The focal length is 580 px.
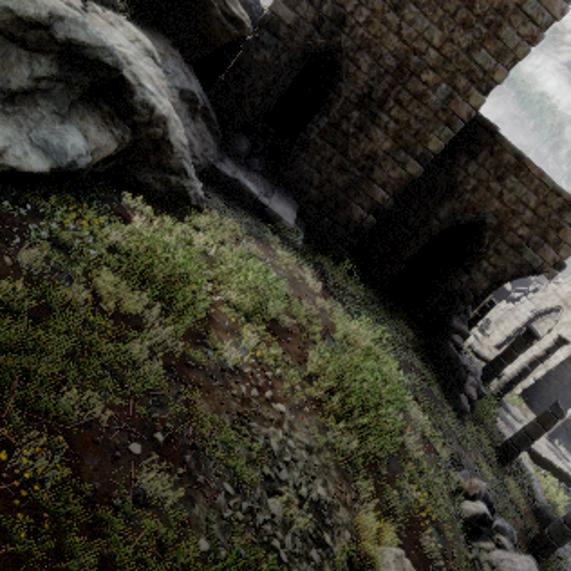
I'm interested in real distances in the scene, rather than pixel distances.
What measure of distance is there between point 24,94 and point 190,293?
3.57 meters

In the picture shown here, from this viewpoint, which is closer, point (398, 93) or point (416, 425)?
point (416, 425)

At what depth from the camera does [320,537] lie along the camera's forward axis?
693 cm

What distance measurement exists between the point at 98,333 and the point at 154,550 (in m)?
2.41

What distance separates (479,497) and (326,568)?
6398 millimetres

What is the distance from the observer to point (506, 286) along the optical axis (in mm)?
36653

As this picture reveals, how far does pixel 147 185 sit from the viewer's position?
420 inches

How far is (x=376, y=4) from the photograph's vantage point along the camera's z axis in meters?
14.8

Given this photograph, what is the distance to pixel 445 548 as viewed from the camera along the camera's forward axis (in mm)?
9627

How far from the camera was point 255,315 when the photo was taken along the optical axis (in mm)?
9660

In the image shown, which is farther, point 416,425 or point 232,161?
point 232,161

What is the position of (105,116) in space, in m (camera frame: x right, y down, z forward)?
(-3.06, -2.92, 9.97)

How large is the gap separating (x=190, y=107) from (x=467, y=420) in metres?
11.0

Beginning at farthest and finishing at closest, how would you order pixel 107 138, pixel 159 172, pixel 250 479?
pixel 159 172 → pixel 107 138 → pixel 250 479

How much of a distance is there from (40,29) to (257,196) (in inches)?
293

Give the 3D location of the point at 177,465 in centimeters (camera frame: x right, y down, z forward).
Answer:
(-100, 169, 556)

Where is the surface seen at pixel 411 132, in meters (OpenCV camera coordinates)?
(3.58, -4.33, 16.02)

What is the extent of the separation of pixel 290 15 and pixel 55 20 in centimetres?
852

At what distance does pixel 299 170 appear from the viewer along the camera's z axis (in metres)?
16.7

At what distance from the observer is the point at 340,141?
1630 centimetres

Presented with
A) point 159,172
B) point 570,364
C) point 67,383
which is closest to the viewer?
point 67,383

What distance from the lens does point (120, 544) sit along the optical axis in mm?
4198
